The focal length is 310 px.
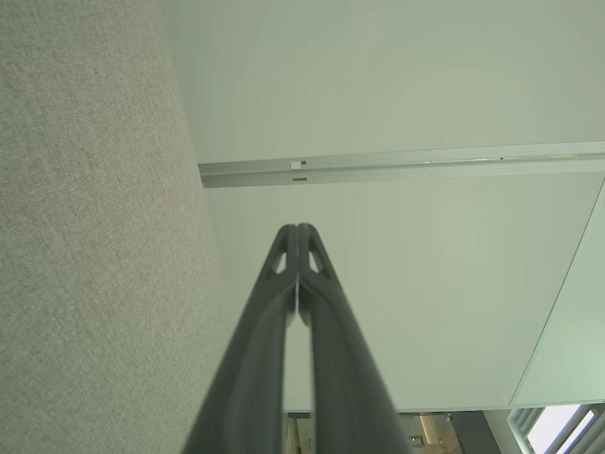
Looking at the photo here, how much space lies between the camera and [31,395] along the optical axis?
0.147 metres

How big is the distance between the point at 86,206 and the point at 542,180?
2.891 feet

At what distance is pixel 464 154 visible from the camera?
68.3 cm

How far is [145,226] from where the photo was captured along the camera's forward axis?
0.255 meters

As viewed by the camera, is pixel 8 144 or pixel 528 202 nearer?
pixel 8 144

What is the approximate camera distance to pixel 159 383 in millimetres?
268

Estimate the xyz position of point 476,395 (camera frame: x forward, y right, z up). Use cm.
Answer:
(113.3, 62.9, -60.8)

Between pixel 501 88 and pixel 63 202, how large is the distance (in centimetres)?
75.7

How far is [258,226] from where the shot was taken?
32.15 inches

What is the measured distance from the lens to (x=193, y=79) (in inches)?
24.57

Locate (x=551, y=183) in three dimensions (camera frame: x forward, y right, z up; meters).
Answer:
(0.724, 0.582, 0.101)

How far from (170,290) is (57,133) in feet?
0.568

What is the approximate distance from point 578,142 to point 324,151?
1.807 feet

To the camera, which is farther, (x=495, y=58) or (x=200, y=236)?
(x=495, y=58)

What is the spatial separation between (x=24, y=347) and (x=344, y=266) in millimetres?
769

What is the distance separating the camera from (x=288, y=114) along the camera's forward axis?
66.1 centimetres

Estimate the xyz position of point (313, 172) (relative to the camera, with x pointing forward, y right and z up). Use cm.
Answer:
(73.3, 2.8, 13.2)

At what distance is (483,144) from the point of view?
2.233ft

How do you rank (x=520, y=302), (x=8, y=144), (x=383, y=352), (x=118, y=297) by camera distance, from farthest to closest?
(x=383, y=352) → (x=520, y=302) → (x=118, y=297) → (x=8, y=144)

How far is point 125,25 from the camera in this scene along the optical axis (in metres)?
0.233

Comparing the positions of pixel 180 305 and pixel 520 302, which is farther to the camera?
pixel 520 302

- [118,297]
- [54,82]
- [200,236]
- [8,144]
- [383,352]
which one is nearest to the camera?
[8,144]

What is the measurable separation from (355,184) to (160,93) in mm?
530
